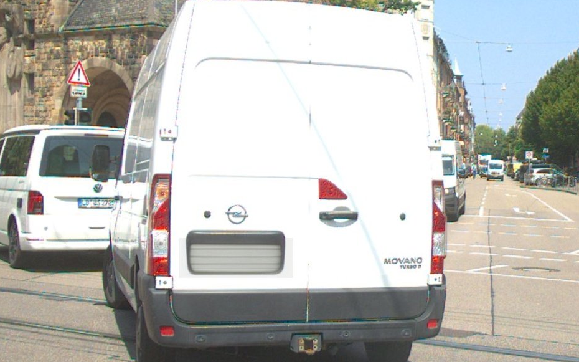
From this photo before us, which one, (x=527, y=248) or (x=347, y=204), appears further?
(x=527, y=248)

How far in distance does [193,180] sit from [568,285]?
326 inches

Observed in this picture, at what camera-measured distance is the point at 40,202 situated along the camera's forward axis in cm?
1385

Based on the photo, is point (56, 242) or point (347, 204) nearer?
point (347, 204)

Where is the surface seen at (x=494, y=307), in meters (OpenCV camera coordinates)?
(2.26, 1.33, 10.94)

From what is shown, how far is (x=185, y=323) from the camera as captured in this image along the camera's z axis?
627cm

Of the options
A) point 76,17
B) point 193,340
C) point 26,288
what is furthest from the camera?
point 76,17

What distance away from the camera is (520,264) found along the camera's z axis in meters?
16.6

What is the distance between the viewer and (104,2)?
45.9m

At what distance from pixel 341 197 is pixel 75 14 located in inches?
1634

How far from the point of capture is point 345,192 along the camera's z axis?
21.0 feet

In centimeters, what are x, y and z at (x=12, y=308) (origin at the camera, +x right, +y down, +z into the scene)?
(-282, 124, 1077)

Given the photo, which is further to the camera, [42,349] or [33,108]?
[33,108]

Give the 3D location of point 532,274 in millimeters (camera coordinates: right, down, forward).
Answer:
(3661, 1350, 14882)

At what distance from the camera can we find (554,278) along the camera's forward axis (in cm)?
1436

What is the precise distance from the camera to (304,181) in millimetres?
6383

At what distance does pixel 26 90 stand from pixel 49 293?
36.6 metres

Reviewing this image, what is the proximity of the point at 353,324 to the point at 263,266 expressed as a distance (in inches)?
26.3

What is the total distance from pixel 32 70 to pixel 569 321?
3988cm

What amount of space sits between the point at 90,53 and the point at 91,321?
118 ft

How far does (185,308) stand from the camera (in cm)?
625

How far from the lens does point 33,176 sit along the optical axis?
555 inches

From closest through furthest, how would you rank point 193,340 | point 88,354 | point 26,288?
point 193,340
point 88,354
point 26,288
